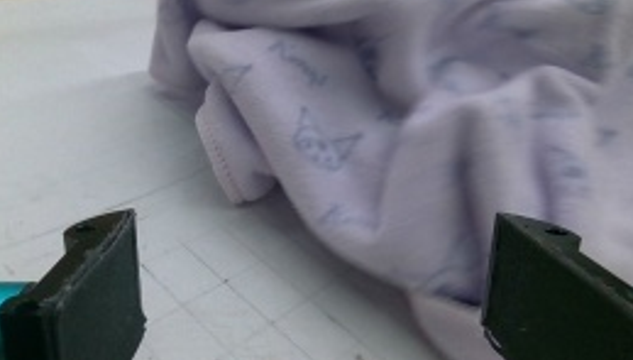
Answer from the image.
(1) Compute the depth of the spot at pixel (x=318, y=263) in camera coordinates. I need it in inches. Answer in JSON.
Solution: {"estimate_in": 8.3}
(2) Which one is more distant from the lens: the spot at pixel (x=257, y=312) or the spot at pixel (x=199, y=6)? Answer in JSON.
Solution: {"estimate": "spot at pixel (x=199, y=6)"}
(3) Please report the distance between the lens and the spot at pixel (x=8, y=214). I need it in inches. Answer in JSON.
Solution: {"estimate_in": 7.3}
